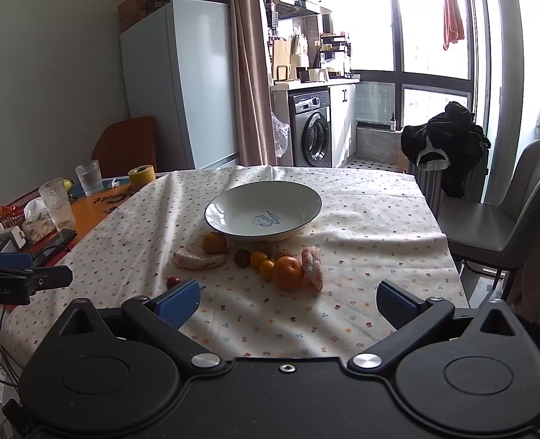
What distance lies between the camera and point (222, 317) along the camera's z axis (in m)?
0.313

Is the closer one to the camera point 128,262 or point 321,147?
point 128,262

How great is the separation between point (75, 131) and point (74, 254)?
108.6 centimetres

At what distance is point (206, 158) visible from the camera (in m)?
1.303

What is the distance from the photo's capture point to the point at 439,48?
6.258 ft

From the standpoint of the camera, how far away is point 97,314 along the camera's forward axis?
73 millimetres

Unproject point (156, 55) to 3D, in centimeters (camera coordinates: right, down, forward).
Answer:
(-55.0, -76.9, 105.6)

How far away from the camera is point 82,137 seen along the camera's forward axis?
3.904 ft

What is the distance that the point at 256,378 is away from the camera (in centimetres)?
5.2

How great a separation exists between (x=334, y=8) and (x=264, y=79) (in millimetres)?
1724

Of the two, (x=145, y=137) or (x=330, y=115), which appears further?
(x=330, y=115)

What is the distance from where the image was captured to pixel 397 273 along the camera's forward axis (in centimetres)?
34.4

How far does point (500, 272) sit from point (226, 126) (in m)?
1.649

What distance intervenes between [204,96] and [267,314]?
45.89 inches

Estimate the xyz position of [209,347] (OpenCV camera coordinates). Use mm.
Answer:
(-68, 142, 277)

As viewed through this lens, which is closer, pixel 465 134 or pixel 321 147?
pixel 465 134

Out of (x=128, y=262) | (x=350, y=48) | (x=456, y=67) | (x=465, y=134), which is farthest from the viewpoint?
(x=350, y=48)

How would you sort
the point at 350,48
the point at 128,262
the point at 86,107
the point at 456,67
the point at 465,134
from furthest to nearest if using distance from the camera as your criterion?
1. the point at 350,48
2. the point at 456,67
3. the point at 86,107
4. the point at 465,134
5. the point at 128,262

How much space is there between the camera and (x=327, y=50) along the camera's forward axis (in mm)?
2509

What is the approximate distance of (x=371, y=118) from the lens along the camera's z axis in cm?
276.9

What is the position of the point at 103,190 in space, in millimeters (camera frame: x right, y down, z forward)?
(-542, -90, 771)

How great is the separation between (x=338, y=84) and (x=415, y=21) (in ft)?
3.655

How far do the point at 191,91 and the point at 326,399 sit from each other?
1298mm
